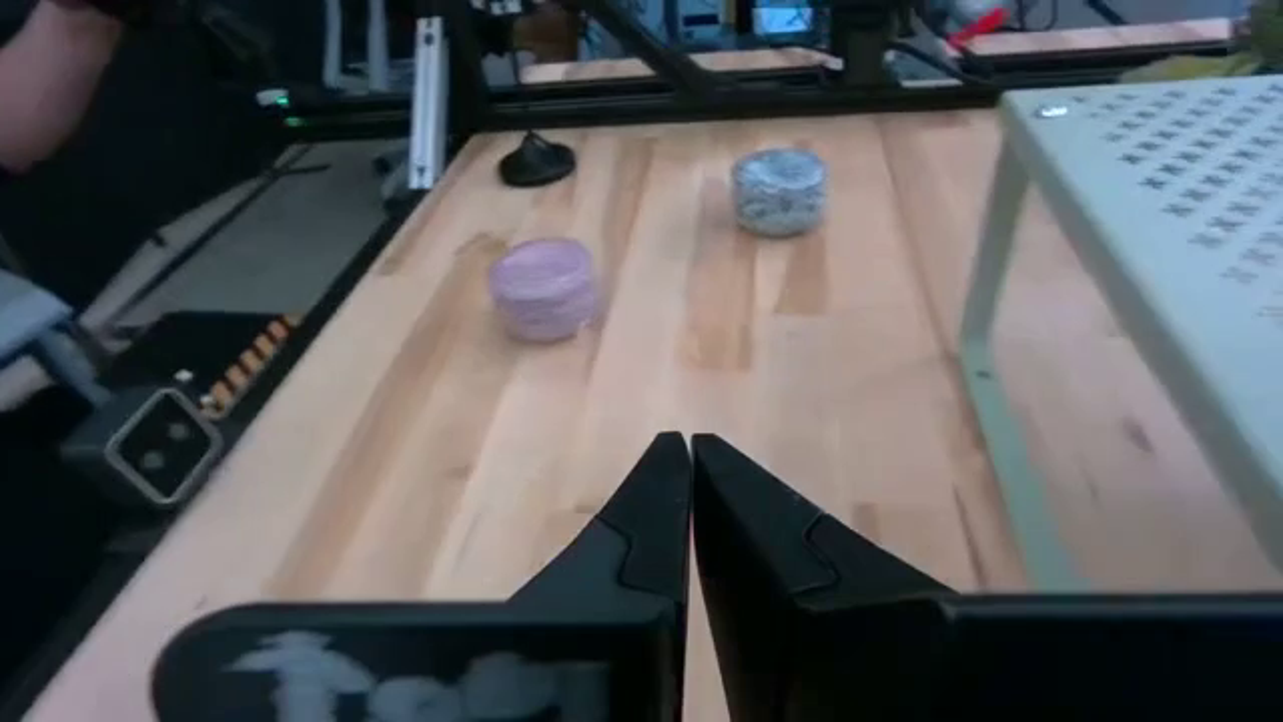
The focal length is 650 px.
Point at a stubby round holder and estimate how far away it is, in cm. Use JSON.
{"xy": [776, 177], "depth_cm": 42.1}
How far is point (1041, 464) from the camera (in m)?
0.28
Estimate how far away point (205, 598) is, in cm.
28.1
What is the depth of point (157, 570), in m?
0.29
